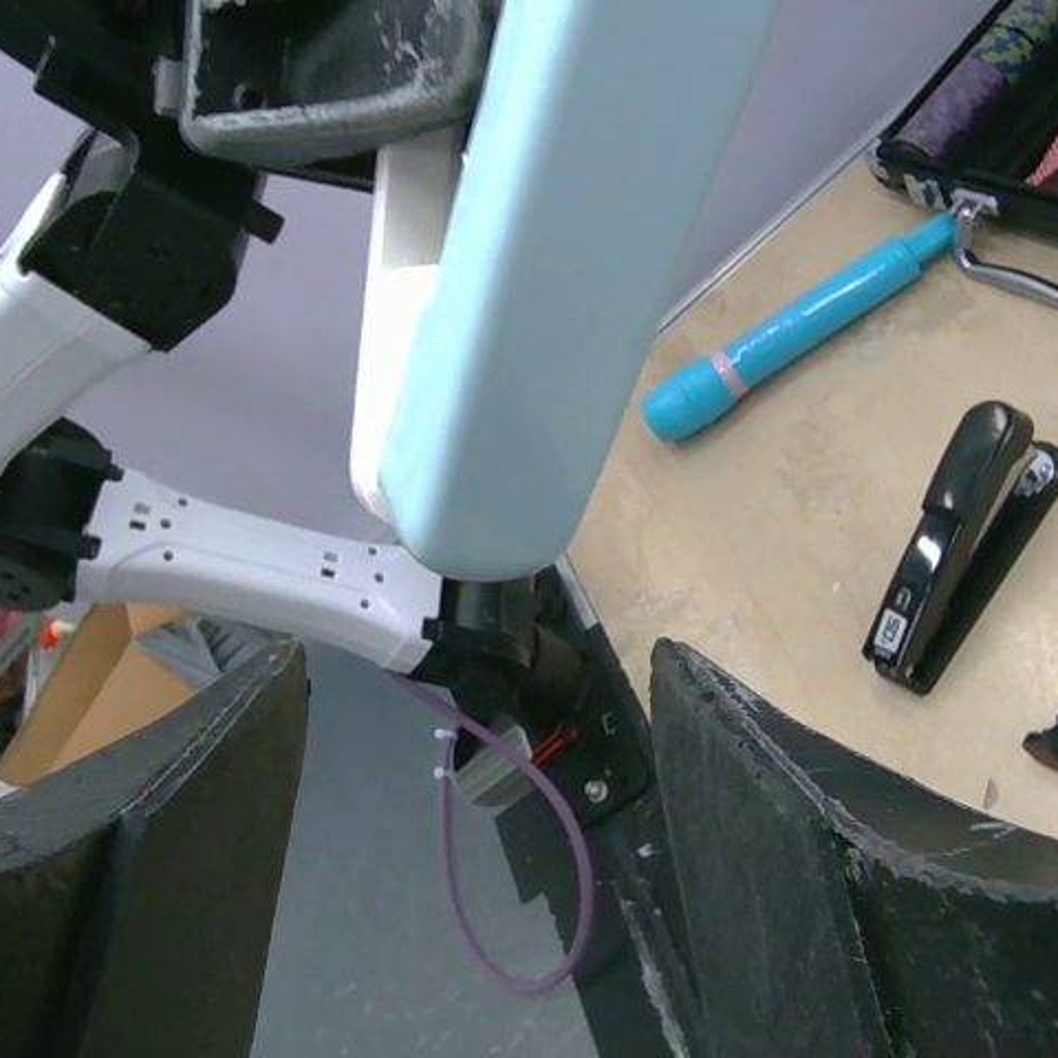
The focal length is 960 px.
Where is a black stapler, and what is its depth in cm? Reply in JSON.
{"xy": [1003, 472], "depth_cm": 47.0}
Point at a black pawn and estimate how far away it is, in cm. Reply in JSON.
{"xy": [1050, 743], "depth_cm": 43.7}
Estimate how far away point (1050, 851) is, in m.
0.07
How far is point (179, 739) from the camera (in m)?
0.10
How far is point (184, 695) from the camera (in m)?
0.88
